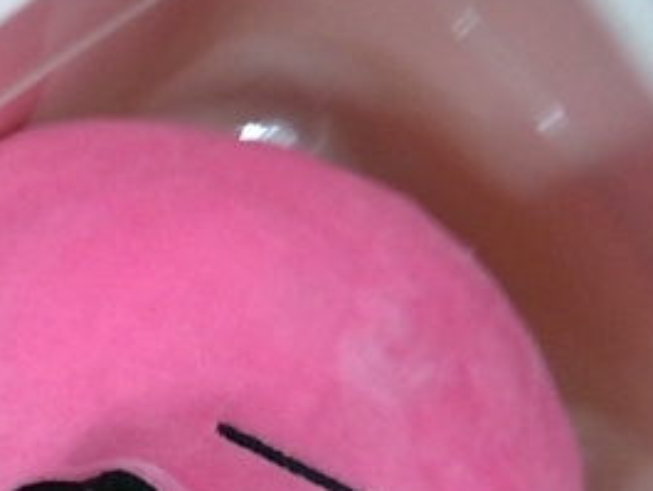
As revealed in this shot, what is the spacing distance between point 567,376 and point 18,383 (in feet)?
0.638

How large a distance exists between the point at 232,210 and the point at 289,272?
1.6 centimetres

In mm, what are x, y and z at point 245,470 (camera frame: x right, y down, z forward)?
(-13, 35, 148)

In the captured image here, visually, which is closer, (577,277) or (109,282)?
(109,282)

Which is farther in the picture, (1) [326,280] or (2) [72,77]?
(2) [72,77]

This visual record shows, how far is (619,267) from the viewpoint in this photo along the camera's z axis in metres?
0.250

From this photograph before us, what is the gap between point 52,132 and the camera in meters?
0.190

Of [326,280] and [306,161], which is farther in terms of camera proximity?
[306,161]

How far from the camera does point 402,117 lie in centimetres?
27.1

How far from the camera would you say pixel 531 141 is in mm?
245

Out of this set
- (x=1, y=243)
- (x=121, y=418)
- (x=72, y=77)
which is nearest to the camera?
(x=121, y=418)

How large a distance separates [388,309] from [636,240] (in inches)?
3.63

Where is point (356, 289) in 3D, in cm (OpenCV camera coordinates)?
(0.5, 0.8, 16.7)

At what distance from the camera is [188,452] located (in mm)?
147

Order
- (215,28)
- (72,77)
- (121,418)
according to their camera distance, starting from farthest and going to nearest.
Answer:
(215,28)
(72,77)
(121,418)

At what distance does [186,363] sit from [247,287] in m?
0.017

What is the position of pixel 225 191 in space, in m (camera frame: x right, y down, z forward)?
(-0.019, -0.010, 0.174)

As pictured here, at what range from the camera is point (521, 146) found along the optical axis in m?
0.249

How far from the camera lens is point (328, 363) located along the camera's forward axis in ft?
0.525

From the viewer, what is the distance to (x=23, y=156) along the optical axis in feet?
0.609

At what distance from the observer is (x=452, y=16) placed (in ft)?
0.770

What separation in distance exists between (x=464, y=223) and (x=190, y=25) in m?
0.095

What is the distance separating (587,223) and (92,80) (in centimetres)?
12.6
